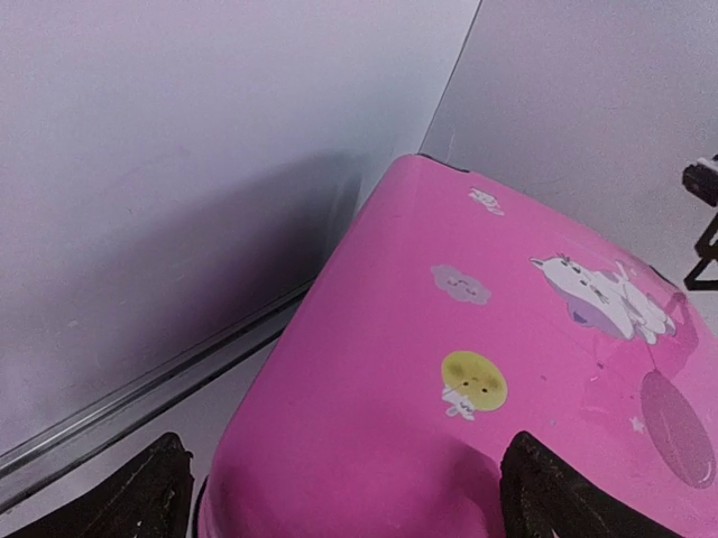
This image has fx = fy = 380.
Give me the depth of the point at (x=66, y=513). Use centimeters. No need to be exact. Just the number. 5
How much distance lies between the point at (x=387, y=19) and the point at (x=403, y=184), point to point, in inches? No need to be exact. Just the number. 9
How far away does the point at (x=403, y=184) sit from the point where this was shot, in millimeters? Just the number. 256
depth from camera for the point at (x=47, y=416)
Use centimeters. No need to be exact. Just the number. 23
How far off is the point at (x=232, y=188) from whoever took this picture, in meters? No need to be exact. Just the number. 0.31
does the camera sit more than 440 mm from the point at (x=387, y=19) no
